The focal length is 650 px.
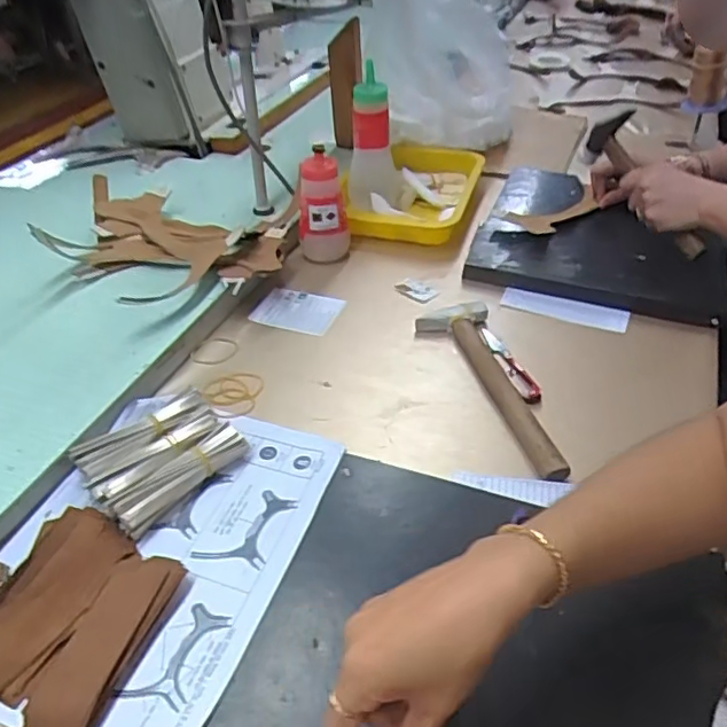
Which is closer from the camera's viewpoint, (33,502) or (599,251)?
(33,502)

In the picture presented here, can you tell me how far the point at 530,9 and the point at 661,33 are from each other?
34.8 centimetres

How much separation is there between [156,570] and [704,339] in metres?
0.600

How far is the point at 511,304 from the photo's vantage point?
76.8 cm

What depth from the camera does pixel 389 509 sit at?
1.742 feet

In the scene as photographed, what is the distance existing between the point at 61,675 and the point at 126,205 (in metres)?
0.584

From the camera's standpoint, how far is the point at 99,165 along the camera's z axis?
1.036m

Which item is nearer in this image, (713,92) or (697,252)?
(697,252)

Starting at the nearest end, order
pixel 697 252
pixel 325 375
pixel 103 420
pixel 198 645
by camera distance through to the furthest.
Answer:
pixel 198 645, pixel 103 420, pixel 325 375, pixel 697 252

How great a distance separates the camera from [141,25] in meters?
0.940

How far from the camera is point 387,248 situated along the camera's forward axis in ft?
2.862

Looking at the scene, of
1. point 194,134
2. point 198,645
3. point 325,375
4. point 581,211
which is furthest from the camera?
point 194,134

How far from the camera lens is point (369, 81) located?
83.9 centimetres

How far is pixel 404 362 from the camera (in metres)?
0.692

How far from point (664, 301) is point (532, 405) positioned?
0.234 metres

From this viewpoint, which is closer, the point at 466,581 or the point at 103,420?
the point at 466,581

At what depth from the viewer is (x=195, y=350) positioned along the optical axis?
0.708 metres

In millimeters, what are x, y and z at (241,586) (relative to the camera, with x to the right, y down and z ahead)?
(-93, 170, 499)

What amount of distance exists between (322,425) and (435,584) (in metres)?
0.296

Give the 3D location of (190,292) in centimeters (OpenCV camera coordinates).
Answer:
(-18.9, -7.7, 71.7)

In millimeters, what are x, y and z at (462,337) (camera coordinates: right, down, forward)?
(108, -28, 715)

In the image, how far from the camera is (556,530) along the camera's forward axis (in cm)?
36.1

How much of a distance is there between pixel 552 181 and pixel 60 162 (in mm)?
760
